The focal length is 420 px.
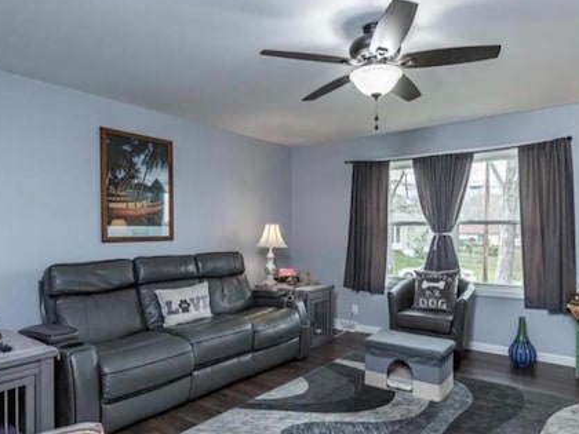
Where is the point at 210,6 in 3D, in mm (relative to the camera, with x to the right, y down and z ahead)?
(-383, -1051, 2231)

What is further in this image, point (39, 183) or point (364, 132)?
point (364, 132)

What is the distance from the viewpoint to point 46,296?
321 cm

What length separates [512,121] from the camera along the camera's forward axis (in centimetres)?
395

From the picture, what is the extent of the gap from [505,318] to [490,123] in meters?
1.96

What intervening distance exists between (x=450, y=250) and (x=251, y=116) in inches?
96.0

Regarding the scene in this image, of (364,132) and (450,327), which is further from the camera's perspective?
(364,132)

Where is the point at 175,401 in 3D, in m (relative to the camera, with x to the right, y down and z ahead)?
(-0.78, 1.29, 2.96)

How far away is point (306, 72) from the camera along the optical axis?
302 centimetres

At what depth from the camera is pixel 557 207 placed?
3.60 meters

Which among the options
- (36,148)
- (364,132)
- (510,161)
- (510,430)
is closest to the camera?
(510,430)

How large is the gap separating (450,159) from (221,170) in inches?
96.8

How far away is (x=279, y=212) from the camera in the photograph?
5.52 meters

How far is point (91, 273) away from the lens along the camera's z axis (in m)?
3.40

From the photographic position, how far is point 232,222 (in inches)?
192

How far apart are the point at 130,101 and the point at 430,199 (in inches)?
119

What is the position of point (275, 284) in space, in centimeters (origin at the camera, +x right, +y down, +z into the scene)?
(-14, 75, 461)

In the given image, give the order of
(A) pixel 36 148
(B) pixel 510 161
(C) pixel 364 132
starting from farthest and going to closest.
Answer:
(C) pixel 364 132 → (B) pixel 510 161 → (A) pixel 36 148

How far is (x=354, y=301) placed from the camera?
503 centimetres

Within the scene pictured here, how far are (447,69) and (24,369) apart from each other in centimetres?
316

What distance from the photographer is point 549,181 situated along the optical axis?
3654 millimetres

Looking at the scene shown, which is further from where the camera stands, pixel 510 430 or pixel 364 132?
pixel 364 132

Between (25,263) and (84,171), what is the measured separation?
0.85 meters
